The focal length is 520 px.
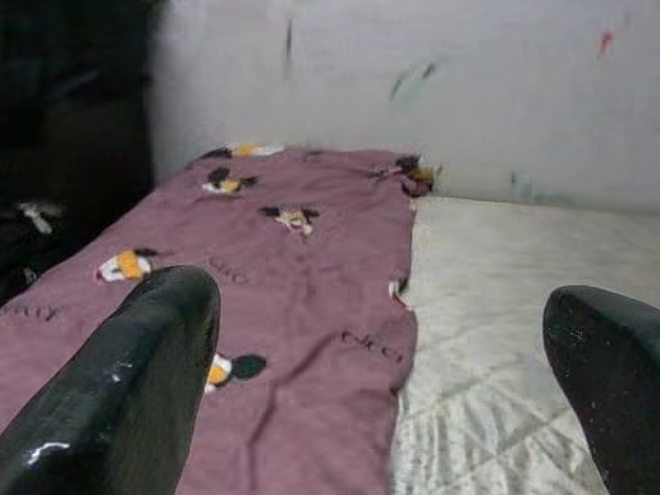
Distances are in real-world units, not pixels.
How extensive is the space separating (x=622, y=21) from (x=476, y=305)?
741 millimetres

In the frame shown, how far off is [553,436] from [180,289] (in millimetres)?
601

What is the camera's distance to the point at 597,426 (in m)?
0.082

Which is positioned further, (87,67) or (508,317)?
(87,67)

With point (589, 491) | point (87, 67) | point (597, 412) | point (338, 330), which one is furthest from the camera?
point (87, 67)

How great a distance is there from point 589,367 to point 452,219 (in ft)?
3.615

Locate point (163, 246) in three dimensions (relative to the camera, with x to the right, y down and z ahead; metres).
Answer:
(-0.301, -0.001, 0.956)

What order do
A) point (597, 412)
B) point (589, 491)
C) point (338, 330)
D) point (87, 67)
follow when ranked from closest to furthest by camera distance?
1. point (597, 412)
2. point (589, 491)
3. point (338, 330)
4. point (87, 67)

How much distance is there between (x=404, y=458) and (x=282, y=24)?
40.65 inches

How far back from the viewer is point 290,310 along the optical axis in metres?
0.774

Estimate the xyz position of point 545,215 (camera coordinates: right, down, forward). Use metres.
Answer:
(0.501, -0.074, 1.196)

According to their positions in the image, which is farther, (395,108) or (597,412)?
(395,108)

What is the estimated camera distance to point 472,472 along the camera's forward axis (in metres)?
0.533

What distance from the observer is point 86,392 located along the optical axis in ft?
0.202

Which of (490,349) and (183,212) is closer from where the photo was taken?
(490,349)

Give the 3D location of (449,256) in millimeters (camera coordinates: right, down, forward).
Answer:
(228, 18, 990)

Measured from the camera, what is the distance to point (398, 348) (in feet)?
2.313

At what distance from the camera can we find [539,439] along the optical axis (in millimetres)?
575

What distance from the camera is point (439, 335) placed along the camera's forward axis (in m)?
0.757

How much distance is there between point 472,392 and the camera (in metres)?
0.647

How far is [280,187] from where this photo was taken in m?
1.191

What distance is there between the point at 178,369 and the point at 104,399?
0.061ft

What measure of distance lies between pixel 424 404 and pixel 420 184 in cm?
73.5
